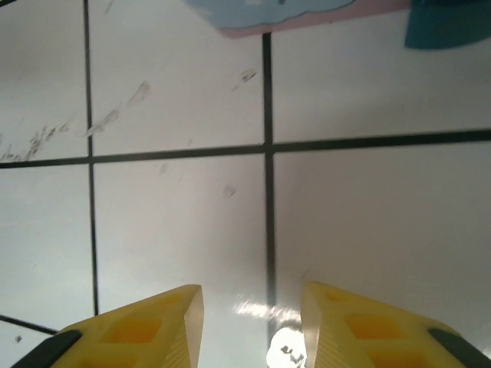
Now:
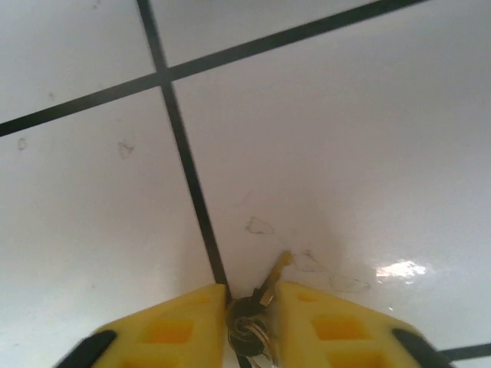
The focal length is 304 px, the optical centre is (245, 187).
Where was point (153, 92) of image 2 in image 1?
[258, 156]
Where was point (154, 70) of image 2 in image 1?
[263, 141]
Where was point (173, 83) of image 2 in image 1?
[275, 154]
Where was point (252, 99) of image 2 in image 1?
[330, 180]
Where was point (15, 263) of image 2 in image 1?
[139, 245]
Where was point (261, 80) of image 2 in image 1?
[340, 168]
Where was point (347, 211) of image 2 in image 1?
[386, 289]
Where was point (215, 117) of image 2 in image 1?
[299, 186]
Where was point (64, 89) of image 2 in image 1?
[200, 139]
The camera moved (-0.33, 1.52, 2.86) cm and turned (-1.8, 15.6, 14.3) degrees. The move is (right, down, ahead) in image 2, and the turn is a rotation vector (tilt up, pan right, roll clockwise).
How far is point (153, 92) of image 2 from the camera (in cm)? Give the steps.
Match in image 1: (258, 156)
Lens distortion: small
With the camera's turn undone = (258, 156) rotated by (1.8, -15.6, -14.3) degrees = (165, 154)
Disparity in y = 154 - 92 = 62 px
Pixels from centre = 154 - 187 = -33 px
Depth = (focal length · move down - pixels from centre · move ahead) / disparity = (304 · 1.52 - (-33) · 2.86) / 62 = (462.08 - (-94.38)) / 62 = 556.46 / 62 = 9.0 cm
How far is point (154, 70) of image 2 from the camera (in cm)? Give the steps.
Match in image 1: (263, 141)
Lens distortion: small
With the camera's turn undone = (263, 141) rotated by (1.8, -15.6, -14.3) degrees = (166, 137)
Disparity in y = 137 - 70 = 67 px
Pixels from centre = 137 - 187 = -50 px
Depth = (focal length · move down - pixels from centre · move ahead) / disparity = (304 · 1.52 - (-50) · 2.86) / 67 = (462.08 - (-143)) / 67 = 605.08 / 67 = 9.0 cm
